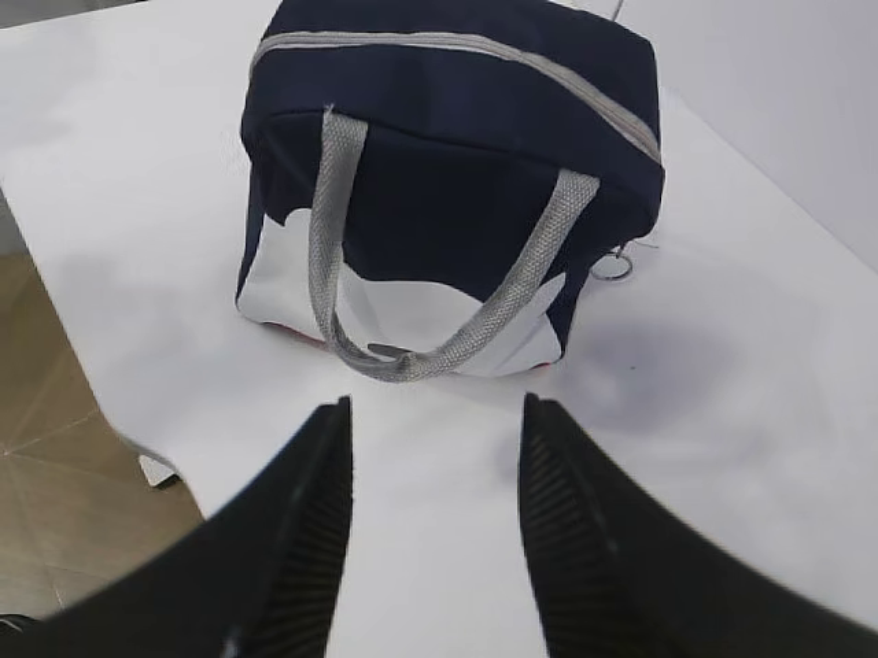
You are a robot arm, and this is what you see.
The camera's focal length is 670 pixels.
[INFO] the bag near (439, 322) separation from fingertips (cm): 27.0
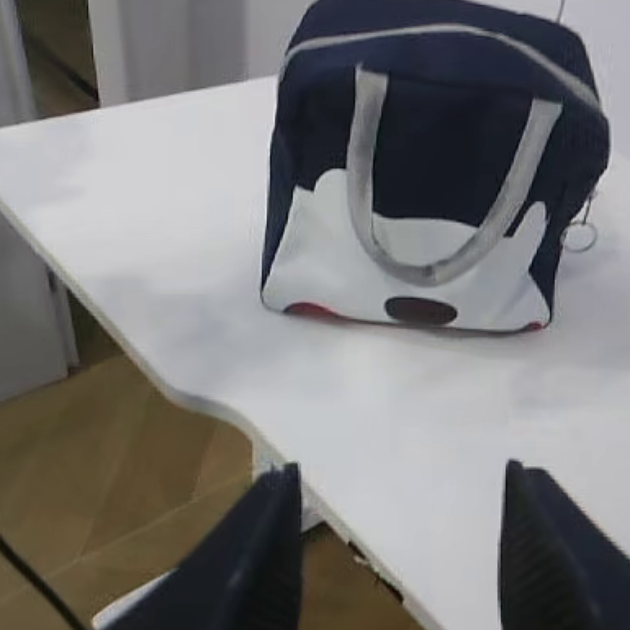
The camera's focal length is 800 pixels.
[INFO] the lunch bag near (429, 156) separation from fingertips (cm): 42.2
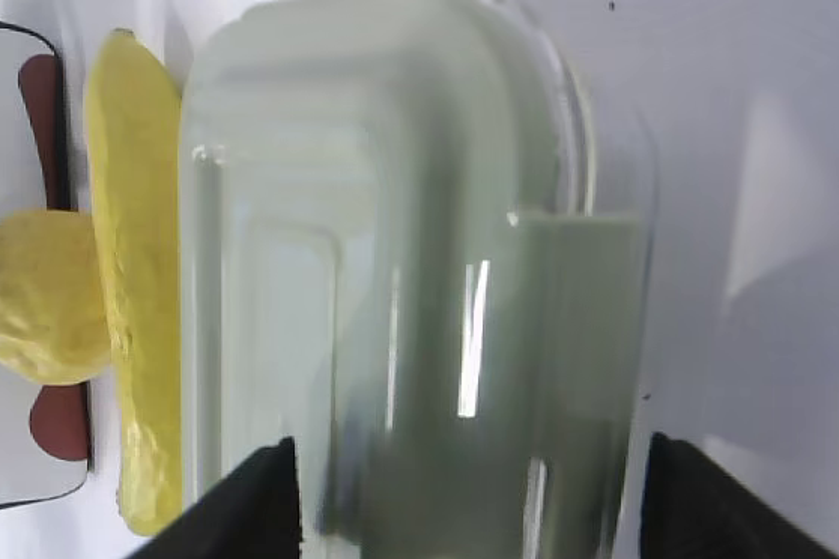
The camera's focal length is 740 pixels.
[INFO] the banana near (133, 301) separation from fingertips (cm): 17.6
